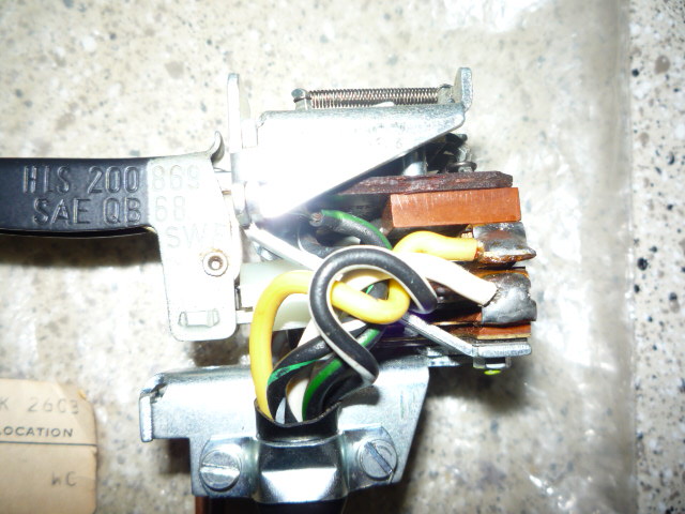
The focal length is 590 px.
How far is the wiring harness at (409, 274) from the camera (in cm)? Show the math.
Endpoints: (253, 362), (508, 360)
Real size ≈ 3.7 cm
Apparent size = √((508 − 253)² + (362 − 360)²) = 255 px
Distance from the camera = focal length × real size / apparent size = 590 × 3.7 / 255 = 8.6 cm
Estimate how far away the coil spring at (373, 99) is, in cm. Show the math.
Endpoints: (305, 99), (440, 93)
Real size ≈ 2.0 cm
Apparent size = √((440 − 305)² + (99 − 93)²) = 135 px
Distance from the camera = focal length × real size / apparent size = 590 × 2.0 / 135 = 8.7 cm
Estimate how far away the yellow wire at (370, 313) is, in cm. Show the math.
Endpoints: (249, 368), (487, 282)
Real size ≈ 3.6 cm
Apparent size = √((487 − 249)² + (368 − 282)²) = 253 px
Distance from the camera = focal length × real size / apparent size = 590 × 3.6 / 253 = 8.4 cm
